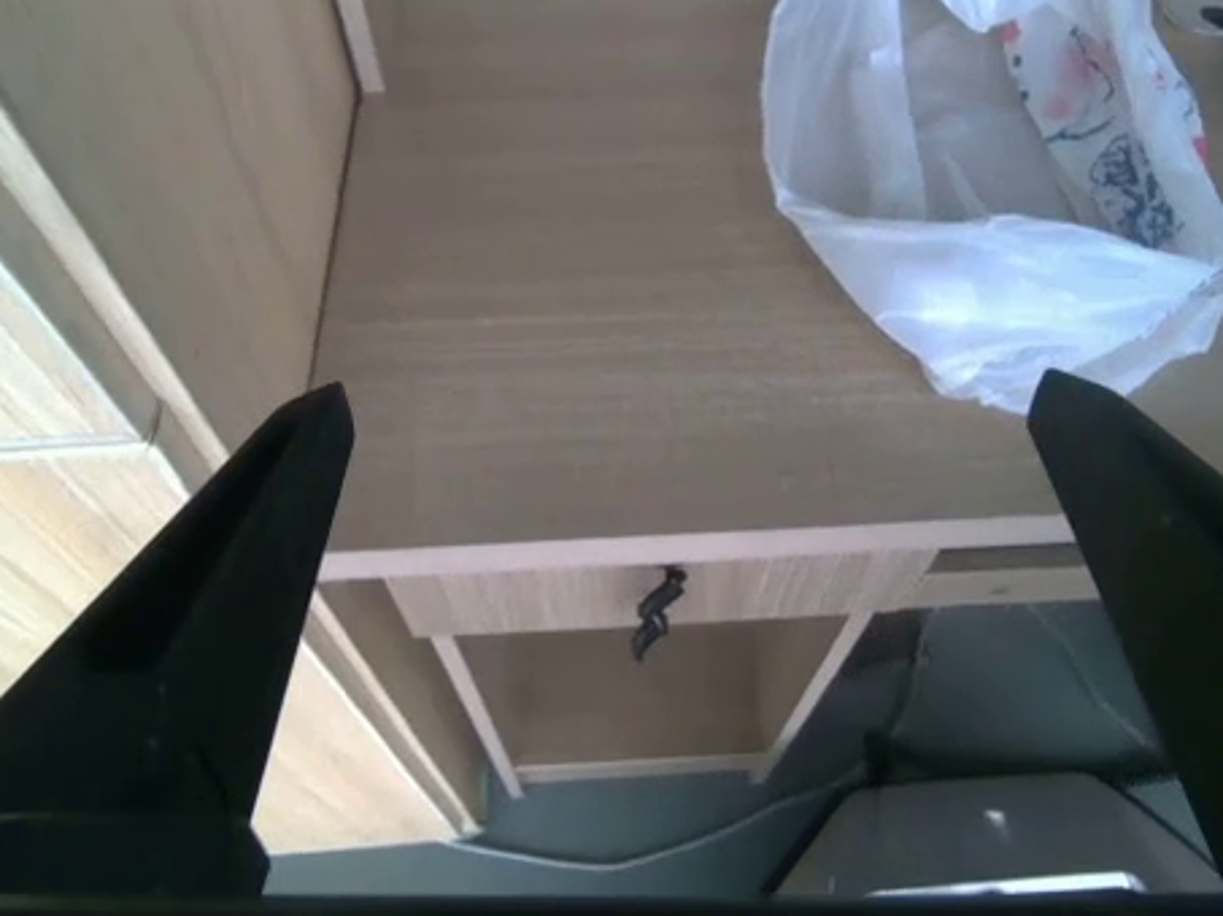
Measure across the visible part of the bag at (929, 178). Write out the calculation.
Physical span: about 21.3 cm
Edge pixels: (770, 178), (1208, 178)
Apparent span = 1208 - 770 = 438 px
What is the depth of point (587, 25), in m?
0.616
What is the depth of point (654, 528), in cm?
40.2
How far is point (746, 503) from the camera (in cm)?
40.9
